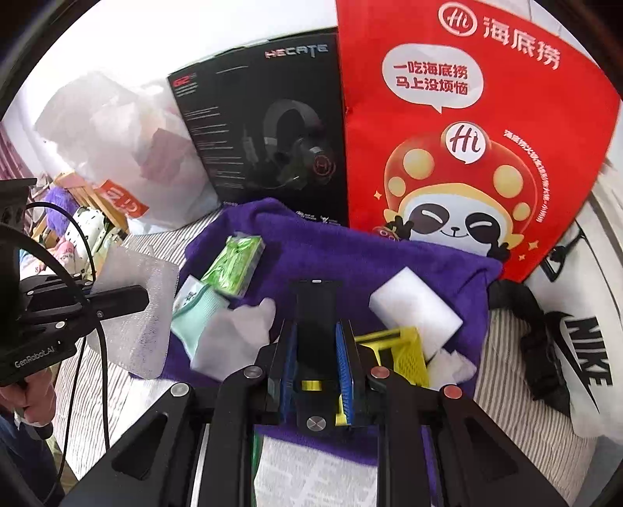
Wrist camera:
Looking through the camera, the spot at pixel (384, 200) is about 224 mm away.
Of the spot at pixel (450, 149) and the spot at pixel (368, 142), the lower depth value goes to the spot at pixel (450, 149).
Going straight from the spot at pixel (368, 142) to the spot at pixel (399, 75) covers 70 mm.
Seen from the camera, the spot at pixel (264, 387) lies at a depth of 74 mm.
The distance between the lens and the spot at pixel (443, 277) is 224 mm.
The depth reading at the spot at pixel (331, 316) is 128 mm.
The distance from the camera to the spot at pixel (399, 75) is 125 mm.
